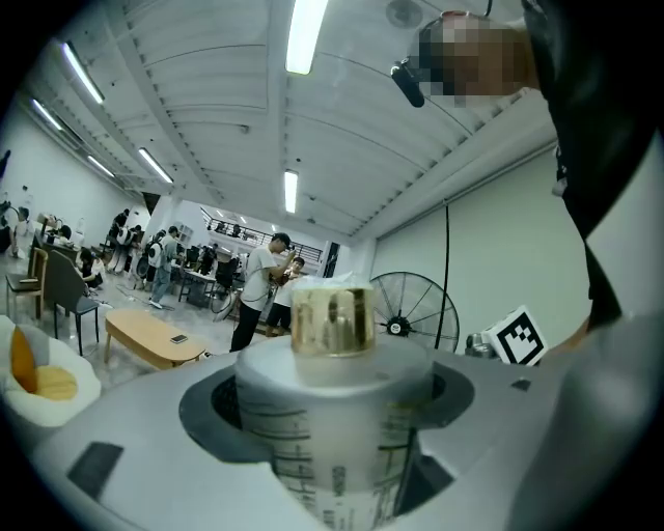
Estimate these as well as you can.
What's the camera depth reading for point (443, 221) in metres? 1.66 m
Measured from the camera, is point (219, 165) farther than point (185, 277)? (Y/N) N
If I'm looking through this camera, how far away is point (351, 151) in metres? 1.76 m
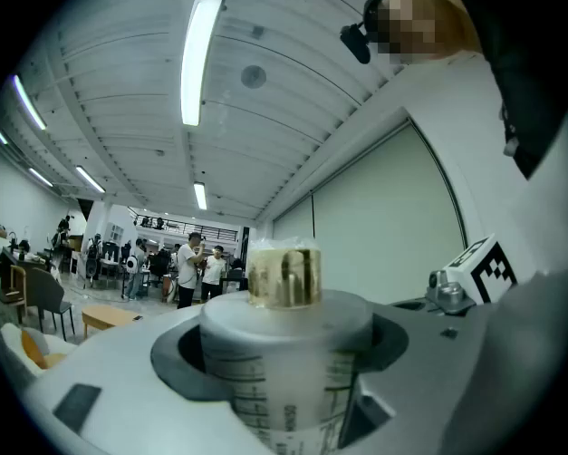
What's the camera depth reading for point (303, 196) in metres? 2.58 m
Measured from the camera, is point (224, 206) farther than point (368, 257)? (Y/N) Y
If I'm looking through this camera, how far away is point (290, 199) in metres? 2.76 m
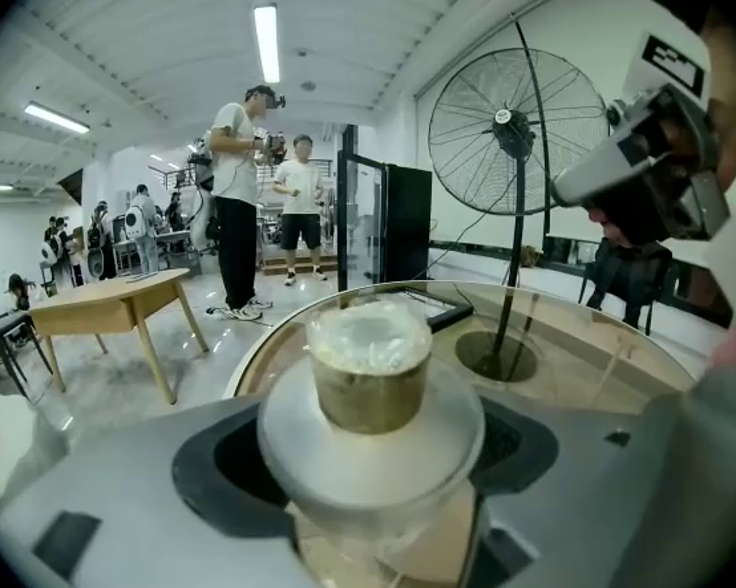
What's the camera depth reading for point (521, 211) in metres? 0.62 m
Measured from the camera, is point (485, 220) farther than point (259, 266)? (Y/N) N
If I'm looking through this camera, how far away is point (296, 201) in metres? 2.10 m
